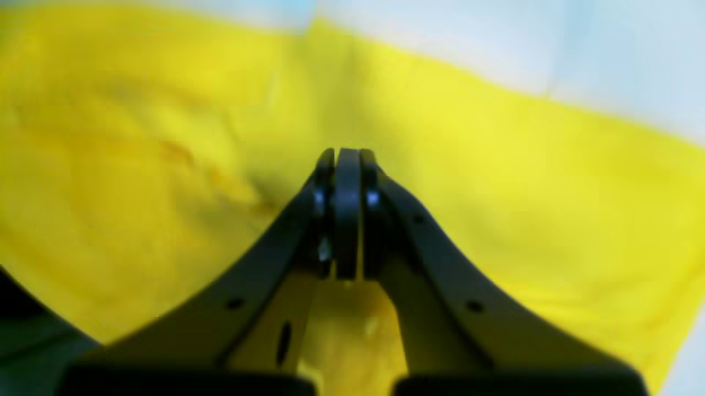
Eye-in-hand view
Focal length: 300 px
From this vantage point, how far off is the point at <360, 134>?
Answer: roughly 14.9 centimetres
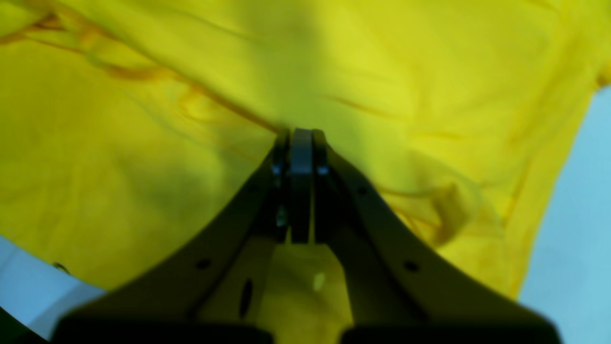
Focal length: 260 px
From this vantage point, how far off is the point at <186, 216>?
Answer: roughly 14.2 centimetres
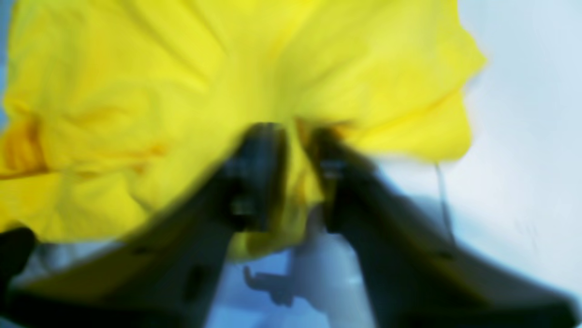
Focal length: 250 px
From this vantage point, how far off is the point at <474, 207>?
Answer: roughly 12.4 centimetres
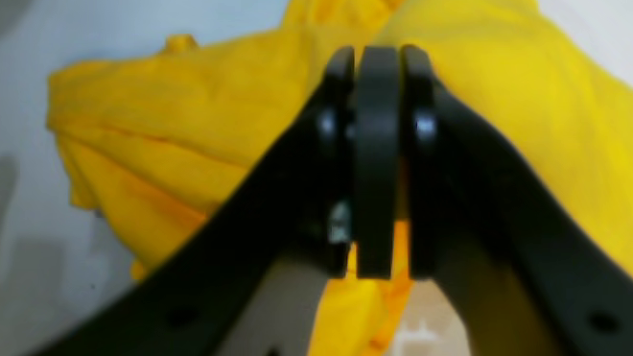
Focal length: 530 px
From this vantage point, how far off is the point at <87, 290>?
Answer: roughly 34.5 centimetres
